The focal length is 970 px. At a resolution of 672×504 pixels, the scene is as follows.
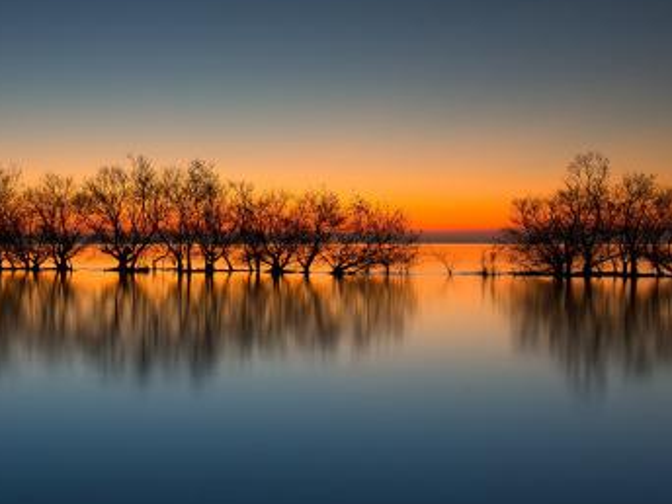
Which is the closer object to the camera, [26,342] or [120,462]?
[120,462]

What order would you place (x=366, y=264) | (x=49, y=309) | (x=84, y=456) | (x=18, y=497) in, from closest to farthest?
(x=18, y=497) < (x=84, y=456) < (x=49, y=309) < (x=366, y=264)

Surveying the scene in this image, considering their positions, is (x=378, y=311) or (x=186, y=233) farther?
(x=186, y=233)

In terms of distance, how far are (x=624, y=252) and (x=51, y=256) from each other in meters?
32.5

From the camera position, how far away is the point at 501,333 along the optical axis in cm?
2248

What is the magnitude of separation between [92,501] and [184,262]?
52.4 metres

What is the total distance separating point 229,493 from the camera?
8.06 meters

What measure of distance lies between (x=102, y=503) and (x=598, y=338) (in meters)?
15.4

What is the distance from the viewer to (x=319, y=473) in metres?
8.92

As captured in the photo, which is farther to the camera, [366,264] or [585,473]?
[366,264]

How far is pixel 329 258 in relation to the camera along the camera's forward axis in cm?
5634

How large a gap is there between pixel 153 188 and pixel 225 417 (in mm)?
46279

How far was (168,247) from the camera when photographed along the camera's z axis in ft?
190

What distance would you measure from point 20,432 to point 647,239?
47932 mm

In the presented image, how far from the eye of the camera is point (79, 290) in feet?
120

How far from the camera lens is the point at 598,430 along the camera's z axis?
11521 millimetres

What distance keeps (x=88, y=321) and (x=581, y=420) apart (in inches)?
549

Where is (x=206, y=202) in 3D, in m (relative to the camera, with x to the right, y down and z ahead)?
(-7.73, -2.90, 56.54)

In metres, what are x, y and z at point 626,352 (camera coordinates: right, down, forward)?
(5.06, 1.82, 18.86)

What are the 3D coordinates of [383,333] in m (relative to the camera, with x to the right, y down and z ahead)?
(0.94, 1.79, 21.92)

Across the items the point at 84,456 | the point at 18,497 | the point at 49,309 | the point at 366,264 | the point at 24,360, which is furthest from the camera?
the point at 366,264

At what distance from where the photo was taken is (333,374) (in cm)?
1526

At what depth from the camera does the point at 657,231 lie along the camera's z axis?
177 ft
